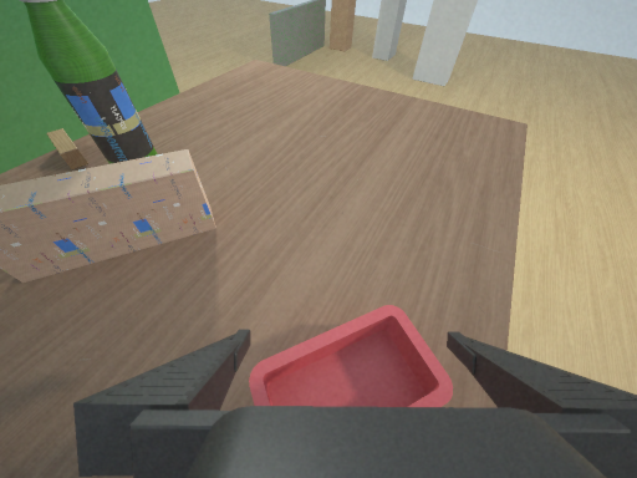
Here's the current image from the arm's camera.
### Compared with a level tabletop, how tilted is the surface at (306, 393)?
0 degrees.

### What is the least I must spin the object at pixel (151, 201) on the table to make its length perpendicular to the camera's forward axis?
24 degrees.

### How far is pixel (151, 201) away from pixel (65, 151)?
19 centimetres.

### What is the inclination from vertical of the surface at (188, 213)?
0 degrees.

